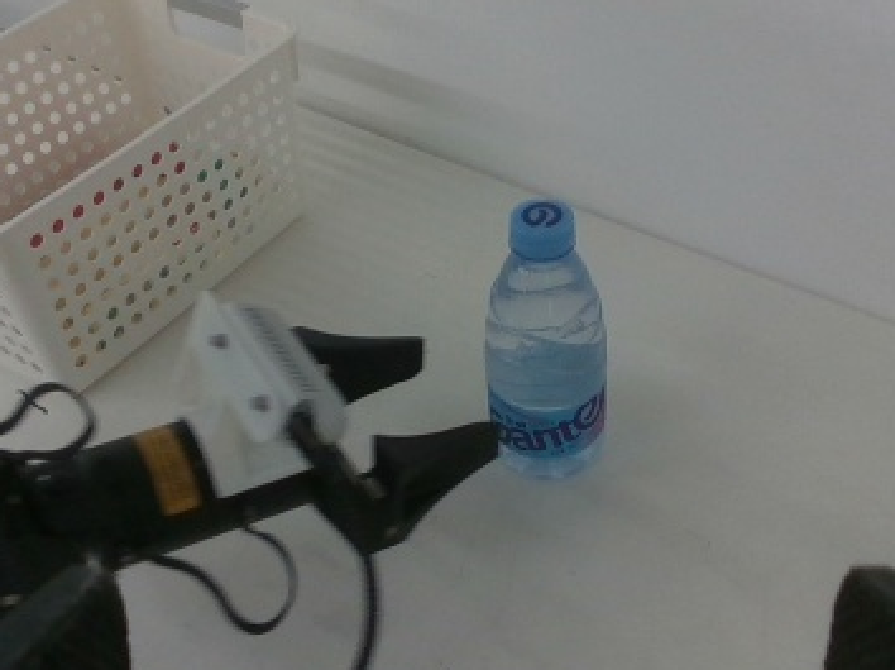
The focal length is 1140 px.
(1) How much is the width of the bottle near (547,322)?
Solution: About 0.059 meters
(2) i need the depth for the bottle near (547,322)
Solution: About 0.554 meters
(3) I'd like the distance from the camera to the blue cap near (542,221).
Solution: About 0.523 meters
